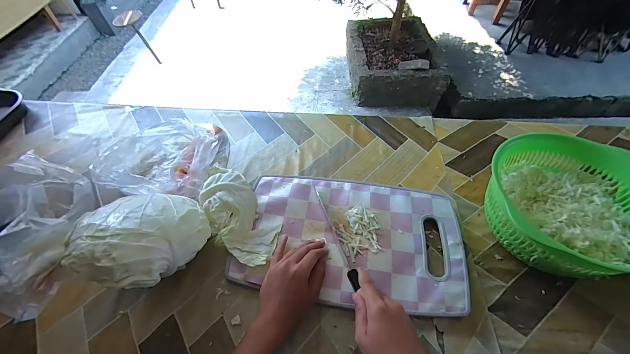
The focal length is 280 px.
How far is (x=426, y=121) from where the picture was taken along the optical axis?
2.108 feet

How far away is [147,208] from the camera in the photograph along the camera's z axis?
0.368 metres

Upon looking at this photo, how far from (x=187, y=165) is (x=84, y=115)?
0.387m

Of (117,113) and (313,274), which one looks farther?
(117,113)

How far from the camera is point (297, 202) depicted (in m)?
0.493

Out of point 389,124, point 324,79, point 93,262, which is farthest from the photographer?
point 324,79

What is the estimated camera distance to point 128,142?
55.4 centimetres

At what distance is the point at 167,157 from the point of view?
0.580 meters

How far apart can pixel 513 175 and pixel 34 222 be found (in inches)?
26.36

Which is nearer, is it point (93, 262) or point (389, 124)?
point (93, 262)

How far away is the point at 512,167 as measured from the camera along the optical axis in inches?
18.31

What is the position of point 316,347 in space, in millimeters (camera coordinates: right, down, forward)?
(2, 223, 368)

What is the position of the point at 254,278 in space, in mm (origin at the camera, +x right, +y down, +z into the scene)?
(-88, 149, 409)

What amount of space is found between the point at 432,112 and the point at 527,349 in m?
2.190

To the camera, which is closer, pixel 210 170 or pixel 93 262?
pixel 93 262

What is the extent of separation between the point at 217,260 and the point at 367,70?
6.659 ft

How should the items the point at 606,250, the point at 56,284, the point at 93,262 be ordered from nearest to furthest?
the point at 93,262 → the point at 606,250 → the point at 56,284

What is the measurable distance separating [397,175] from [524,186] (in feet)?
0.660

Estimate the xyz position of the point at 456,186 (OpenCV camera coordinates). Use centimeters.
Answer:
(26.8, 1.8, 53.1)

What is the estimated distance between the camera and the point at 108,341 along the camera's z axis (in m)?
0.372

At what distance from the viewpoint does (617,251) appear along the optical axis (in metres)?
0.367

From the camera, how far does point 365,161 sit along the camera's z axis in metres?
0.574

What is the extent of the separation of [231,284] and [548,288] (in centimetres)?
46.5
